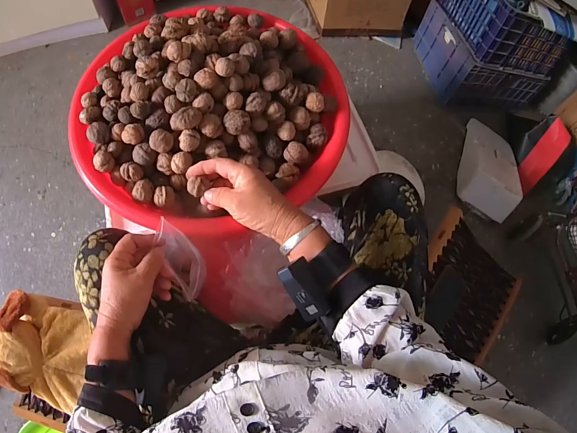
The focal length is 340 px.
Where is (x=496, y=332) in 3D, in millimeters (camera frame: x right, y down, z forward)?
(492, 262, 654)

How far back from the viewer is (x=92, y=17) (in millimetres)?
1031

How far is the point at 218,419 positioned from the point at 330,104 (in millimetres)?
490

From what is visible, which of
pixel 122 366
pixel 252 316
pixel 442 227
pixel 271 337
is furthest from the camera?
pixel 442 227

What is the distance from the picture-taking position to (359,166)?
0.703 m

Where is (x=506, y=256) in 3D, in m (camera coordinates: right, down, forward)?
(0.797, 0.151, 1.053)

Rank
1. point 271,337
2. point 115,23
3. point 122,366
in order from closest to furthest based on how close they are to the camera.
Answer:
point 122,366, point 271,337, point 115,23

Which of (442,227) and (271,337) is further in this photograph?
(442,227)

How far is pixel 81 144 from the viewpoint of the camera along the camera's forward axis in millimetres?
471

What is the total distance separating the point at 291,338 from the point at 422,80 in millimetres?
1181

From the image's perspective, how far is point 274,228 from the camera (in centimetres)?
40.6

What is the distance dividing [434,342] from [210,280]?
1.211ft

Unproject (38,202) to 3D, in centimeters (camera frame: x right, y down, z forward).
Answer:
(-80.4, -3.8, 90.2)

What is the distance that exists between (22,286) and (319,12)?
1.469 meters

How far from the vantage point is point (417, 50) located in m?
1.286

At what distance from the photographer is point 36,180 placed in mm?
925

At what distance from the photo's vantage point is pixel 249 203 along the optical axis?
40.1 cm

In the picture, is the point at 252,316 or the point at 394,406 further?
the point at 252,316

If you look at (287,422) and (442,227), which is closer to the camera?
(287,422)

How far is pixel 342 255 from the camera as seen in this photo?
40.3 cm

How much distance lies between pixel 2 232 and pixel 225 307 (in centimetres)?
91.2

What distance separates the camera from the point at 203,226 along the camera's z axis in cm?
50.6

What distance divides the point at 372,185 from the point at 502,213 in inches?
30.73
